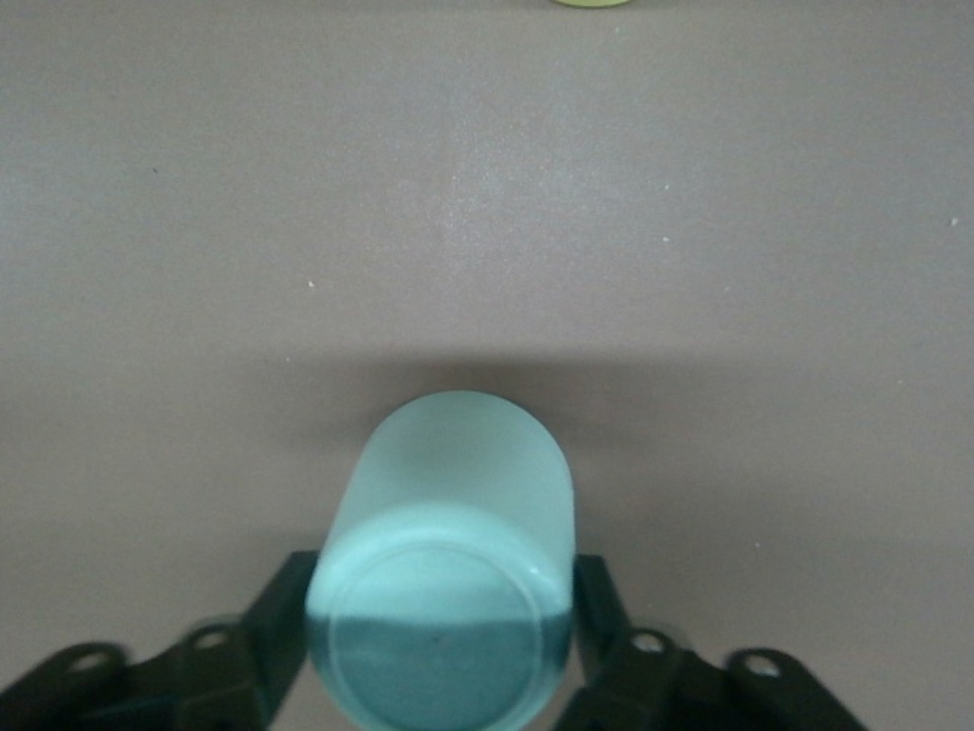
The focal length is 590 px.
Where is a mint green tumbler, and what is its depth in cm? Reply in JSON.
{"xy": [437, 608], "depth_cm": 12.0}
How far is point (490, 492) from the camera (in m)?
0.131
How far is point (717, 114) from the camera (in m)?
0.180
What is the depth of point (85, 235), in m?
0.193
